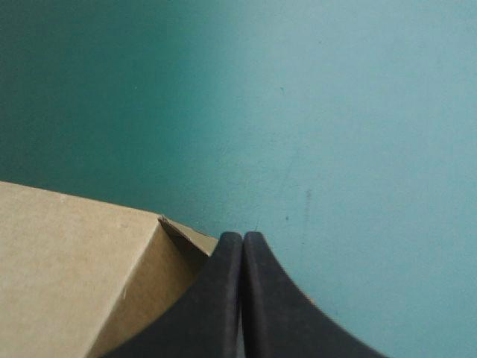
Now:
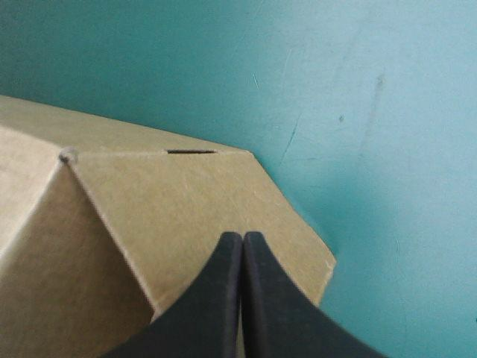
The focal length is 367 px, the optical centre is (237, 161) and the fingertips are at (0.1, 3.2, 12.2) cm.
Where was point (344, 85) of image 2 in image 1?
[286, 196]
